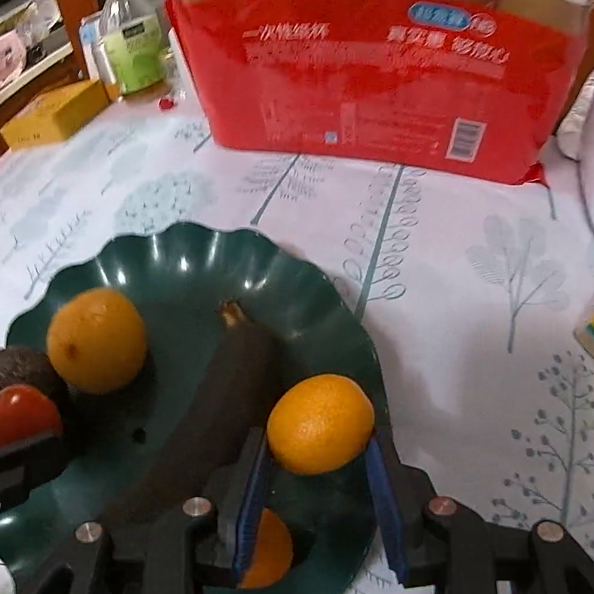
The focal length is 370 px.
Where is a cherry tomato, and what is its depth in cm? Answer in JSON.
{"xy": [22, 412], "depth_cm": 10.3}
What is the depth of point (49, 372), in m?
0.144
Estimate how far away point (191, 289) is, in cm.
20.1
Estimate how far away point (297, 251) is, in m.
0.224
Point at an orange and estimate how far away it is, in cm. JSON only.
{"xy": [321, 422], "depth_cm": 10.8}
